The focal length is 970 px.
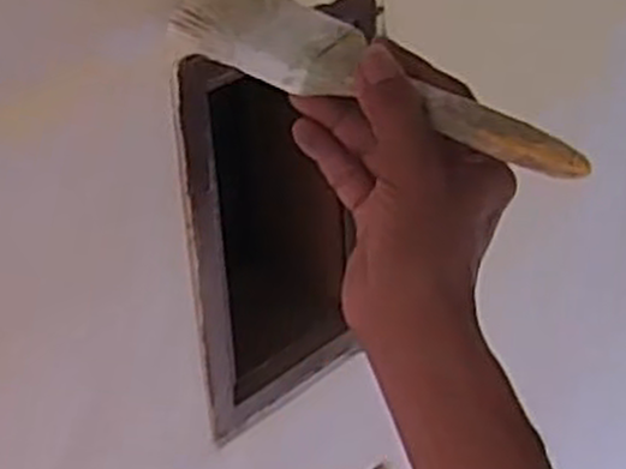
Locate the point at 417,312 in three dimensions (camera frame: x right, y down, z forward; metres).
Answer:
(0.044, 0.032, 0.409)

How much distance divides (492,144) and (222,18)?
0.454ft

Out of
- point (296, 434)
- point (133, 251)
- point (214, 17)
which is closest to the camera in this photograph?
point (214, 17)

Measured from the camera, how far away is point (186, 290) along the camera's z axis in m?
0.536

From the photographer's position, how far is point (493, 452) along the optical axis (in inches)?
15.40

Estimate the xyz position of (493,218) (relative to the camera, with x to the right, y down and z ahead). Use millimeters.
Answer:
(79, -7, 424)

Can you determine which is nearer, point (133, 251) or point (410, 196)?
point (410, 196)

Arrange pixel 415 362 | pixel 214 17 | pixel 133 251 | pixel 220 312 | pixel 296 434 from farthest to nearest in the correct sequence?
pixel 296 434 > pixel 220 312 > pixel 133 251 > pixel 214 17 > pixel 415 362

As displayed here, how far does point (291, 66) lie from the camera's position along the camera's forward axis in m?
0.432

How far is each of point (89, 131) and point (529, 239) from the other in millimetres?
648

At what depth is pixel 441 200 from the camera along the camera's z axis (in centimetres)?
41.8

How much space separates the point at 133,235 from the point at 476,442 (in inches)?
8.14

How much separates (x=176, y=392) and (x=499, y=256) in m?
0.553

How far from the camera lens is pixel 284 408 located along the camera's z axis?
0.644 metres

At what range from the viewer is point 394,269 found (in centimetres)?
41.4

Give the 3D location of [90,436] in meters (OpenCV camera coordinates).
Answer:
(-0.120, 0.108, 0.533)

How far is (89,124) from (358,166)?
5.25 inches

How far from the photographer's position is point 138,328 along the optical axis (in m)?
0.528

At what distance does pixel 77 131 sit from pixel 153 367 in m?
0.148

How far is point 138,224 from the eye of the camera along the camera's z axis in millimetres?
500

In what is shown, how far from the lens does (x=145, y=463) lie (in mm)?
567

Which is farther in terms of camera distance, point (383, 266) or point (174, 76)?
point (174, 76)

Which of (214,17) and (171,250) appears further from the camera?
(171,250)
